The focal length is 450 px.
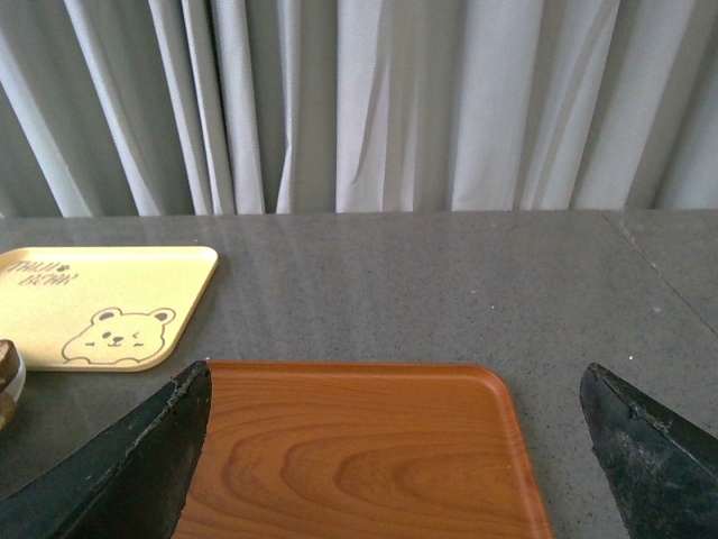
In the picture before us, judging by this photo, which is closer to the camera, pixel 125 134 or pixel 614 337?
pixel 614 337

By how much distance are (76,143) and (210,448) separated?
577 millimetres

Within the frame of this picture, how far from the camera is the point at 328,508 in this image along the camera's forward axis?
1.047ft

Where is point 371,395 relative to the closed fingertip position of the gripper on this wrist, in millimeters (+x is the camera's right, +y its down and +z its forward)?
(3, 87, 305)

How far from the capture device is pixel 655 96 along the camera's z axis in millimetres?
590

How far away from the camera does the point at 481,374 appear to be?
417 mm

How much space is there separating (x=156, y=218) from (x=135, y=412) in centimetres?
71.9

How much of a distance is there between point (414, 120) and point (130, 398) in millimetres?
494

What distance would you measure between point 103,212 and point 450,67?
0.608 metres

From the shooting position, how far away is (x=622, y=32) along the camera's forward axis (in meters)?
0.558

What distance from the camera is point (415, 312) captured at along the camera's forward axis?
20.02 inches

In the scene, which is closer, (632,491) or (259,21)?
(632,491)

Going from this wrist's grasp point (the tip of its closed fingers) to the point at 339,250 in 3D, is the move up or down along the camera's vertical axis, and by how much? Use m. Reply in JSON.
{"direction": "up", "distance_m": 0.056}

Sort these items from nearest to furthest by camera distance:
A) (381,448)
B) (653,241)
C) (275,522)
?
(275,522), (381,448), (653,241)

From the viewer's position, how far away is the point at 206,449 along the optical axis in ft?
1.185

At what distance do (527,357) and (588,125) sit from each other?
36.4 cm

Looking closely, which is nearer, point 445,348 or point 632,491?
point 632,491

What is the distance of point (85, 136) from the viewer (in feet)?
2.288

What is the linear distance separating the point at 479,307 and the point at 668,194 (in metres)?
0.441

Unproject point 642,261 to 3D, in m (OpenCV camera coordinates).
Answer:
(0.377, -0.019, 0.592)

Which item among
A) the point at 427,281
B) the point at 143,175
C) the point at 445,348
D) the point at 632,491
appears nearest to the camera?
the point at 632,491

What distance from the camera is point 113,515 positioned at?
66 mm

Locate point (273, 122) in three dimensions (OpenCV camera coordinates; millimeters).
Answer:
(-127, -223, 656)

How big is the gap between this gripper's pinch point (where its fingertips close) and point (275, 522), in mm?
268

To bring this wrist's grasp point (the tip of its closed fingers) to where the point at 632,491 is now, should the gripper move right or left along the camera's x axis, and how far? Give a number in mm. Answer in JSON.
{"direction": "right", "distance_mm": 44}

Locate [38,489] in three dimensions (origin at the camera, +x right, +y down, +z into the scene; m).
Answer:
(-0.045, 0.030, 0.062)

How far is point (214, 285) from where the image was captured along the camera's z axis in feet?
1.841
